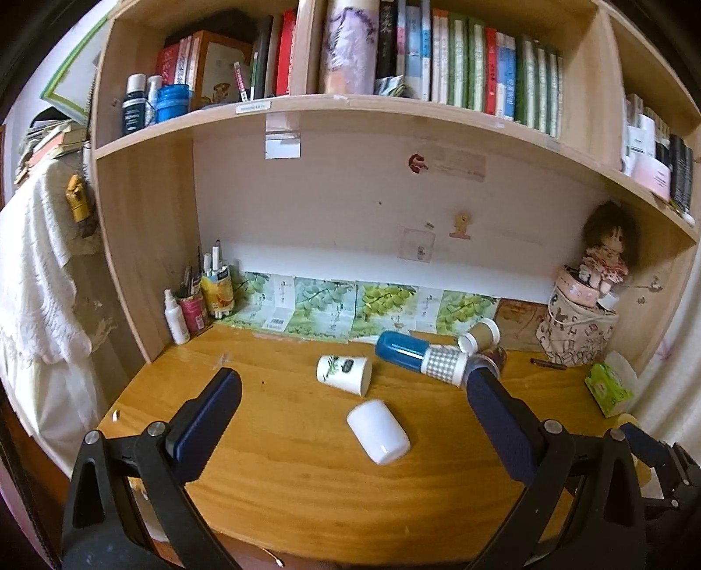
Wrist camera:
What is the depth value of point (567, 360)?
20.1 inches
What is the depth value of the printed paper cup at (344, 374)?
17.9 inches
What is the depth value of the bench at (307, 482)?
12.4 inches
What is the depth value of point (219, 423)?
3.4 inches
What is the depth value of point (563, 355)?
20.1 inches
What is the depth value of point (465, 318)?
25.8 inches
